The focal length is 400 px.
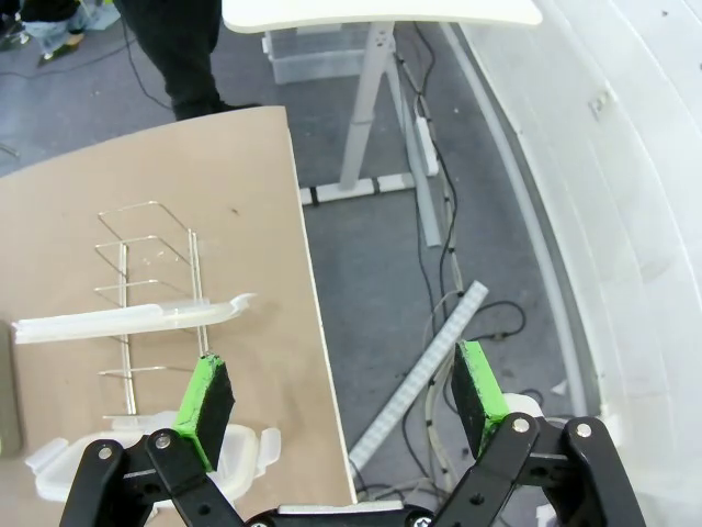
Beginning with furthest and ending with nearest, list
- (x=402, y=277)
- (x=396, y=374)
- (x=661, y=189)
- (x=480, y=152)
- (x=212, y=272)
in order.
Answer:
(x=480, y=152)
(x=402, y=277)
(x=396, y=374)
(x=661, y=189)
(x=212, y=272)

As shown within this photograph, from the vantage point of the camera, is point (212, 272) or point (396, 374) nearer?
point (212, 272)

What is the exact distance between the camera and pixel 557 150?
1.287 m

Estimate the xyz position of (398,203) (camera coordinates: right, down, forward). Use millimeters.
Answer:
(174, -250, 1438)

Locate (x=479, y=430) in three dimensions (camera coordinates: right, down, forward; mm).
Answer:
(36, 44, 102)

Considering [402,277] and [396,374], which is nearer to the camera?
[396,374]

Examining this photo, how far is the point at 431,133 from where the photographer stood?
5.077 feet

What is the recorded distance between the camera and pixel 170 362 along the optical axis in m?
0.379

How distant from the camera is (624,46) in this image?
0.824 metres

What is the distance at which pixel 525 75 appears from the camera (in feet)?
4.416

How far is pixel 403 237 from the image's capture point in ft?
4.609

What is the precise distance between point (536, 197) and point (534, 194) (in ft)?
0.047

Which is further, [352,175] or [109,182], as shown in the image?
[352,175]

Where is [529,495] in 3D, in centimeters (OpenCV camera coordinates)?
(64.5, 80.6, 119.0)

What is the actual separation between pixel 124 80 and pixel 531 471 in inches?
78.76

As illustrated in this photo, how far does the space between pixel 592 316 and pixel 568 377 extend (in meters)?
0.245

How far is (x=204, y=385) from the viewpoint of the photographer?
0.371 ft

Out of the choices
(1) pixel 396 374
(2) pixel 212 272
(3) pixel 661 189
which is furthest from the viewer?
(1) pixel 396 374

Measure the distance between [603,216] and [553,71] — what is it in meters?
0.548

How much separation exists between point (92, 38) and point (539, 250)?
7.928 feet

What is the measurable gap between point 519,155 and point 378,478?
1.349m

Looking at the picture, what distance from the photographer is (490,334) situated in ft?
4.394

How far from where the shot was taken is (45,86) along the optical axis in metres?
1.459
